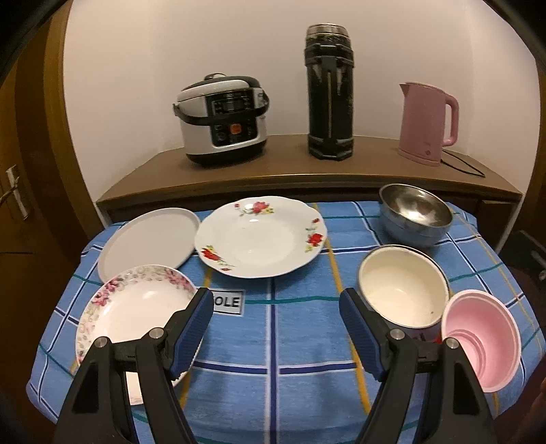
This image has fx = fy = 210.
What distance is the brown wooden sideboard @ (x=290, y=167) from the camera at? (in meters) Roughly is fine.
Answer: 0.41 meters.
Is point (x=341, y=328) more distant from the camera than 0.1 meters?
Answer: Yep.
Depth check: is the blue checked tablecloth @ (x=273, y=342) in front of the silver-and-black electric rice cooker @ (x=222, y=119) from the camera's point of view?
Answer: Yep.
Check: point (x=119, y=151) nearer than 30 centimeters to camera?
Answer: Nope.
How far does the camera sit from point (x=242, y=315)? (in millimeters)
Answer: 210 millimeters.
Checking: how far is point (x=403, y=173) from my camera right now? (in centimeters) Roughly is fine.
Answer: 38 centimeters.
